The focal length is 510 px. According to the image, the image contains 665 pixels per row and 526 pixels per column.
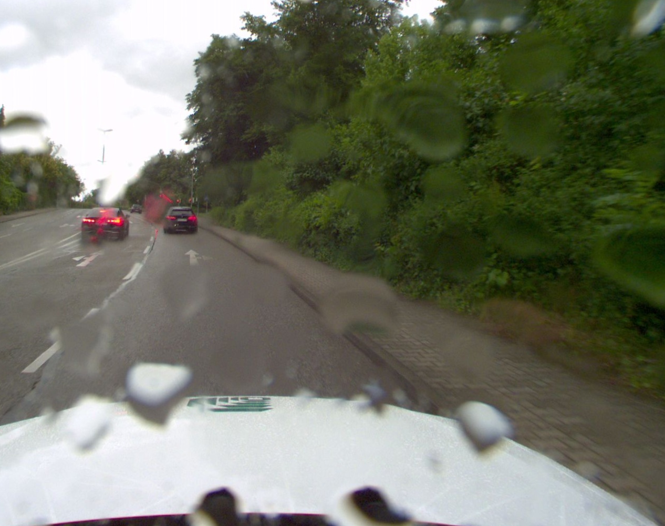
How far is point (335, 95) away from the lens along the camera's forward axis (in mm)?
31762

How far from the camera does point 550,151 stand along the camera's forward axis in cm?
690

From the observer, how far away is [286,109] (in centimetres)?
3080

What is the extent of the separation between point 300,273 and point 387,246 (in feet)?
6.34

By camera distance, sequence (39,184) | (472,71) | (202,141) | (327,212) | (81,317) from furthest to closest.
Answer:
(39,184)
(202,141)
(327,212)
(472,71)
(81,317)

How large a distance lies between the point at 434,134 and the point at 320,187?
7462 mm

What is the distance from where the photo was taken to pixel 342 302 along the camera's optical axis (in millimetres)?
7676

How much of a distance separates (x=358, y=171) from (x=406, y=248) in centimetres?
542

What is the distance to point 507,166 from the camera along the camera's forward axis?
7.57 meters

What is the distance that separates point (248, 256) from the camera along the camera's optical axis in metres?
15.2

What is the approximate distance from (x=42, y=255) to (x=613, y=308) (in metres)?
14.3

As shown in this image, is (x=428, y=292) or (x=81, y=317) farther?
(x=428, y=292)

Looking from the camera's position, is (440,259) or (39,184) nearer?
(440,259)

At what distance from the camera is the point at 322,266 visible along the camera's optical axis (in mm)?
12254

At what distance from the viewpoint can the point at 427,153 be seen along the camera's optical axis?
9.13 meters

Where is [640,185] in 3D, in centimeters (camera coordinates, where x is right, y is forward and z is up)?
(286, 562, 78)

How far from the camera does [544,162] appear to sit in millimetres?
7012

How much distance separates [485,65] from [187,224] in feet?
65.4

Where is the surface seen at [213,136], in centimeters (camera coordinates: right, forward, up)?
(-1079, 4373, 1113)

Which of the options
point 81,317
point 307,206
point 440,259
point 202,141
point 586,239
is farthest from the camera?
point 202,141

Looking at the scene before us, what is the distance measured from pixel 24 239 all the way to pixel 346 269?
15647mm

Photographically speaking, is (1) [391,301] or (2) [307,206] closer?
(1) [391,301]

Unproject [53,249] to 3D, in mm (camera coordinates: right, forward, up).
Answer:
(-9123, 15263, 349)
